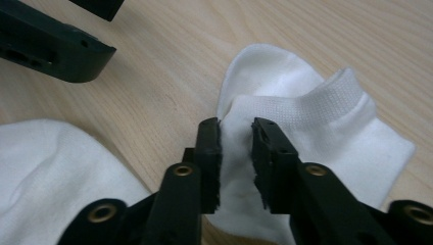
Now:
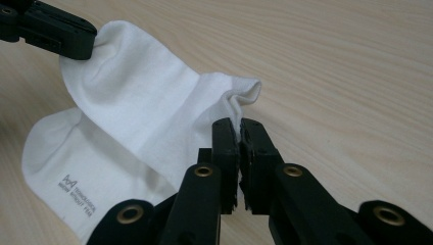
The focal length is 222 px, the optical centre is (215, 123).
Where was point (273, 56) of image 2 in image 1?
[400, 86]
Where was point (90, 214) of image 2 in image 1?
out of view
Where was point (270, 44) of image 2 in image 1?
[393, 62]
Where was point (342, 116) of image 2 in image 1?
out of view
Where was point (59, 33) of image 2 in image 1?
moved
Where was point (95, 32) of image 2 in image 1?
moved
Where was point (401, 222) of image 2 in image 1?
on the gripper
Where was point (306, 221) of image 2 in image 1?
on the gripper
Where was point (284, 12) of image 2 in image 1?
[410, 11]
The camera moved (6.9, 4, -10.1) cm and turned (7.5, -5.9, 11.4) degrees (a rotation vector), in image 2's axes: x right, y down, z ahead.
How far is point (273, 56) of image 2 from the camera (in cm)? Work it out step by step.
Match in image 1: (400, 86)
Lens distortion: small
With the camera's turn undone = (400, 86) rotated by (-7.5, 5.9, -11.4) degrees = (428, 73)
Disparity in x = 428 - 273 = 155 px
Pixels from centre = 428 - 215 = 213 px
Depth = (focal length * move right - pixels from centre * move ahead) / disparity = (222 * 6.9 - 213 * (-10.1)) / 155 = (1531.8 - (-2151.3)) / 155 = 3683.1 / 155 = 23.8 cm
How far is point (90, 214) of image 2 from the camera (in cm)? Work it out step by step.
Match in image 1: out of view, so can't triangulate
Depth by eye ≈ 17.0 cm
